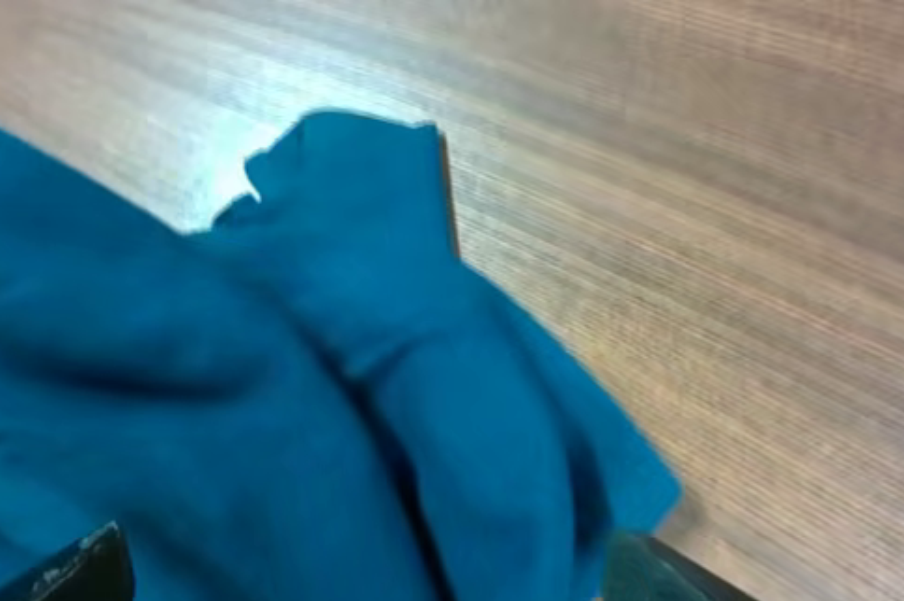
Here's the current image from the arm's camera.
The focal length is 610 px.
<question>How big is the gap between the gripper tips and the cloth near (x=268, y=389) (cm)?</question>
<answer>14.0 centimetres</answer>
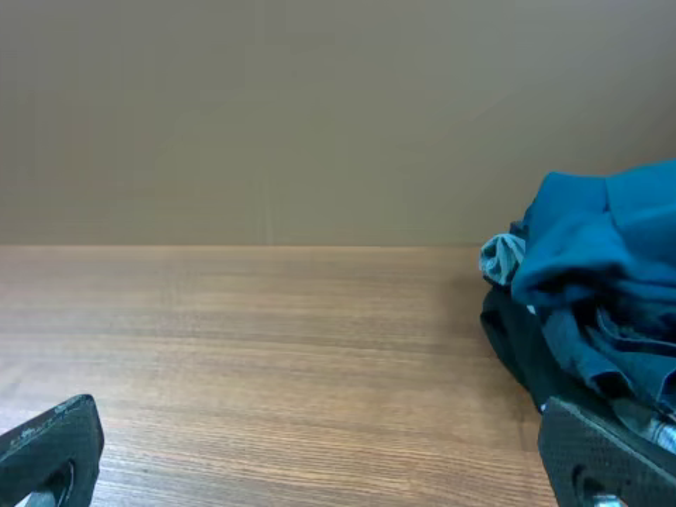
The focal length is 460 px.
<question>How big is the gap between the gripper tips and the cloth near (x=655, y=251) (cm)?</question>
<answer>29.0 centimetres</answer>
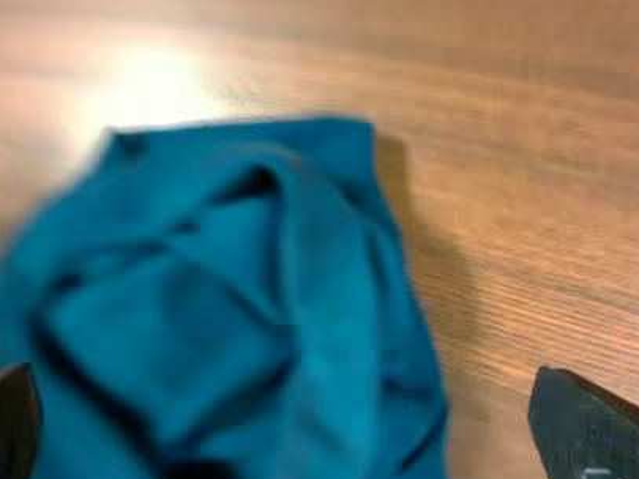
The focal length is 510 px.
<question>How big is the gap between the gripper tips and the cloth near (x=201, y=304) (cm)?</question>
<answer>18.6 centimetres</answer>
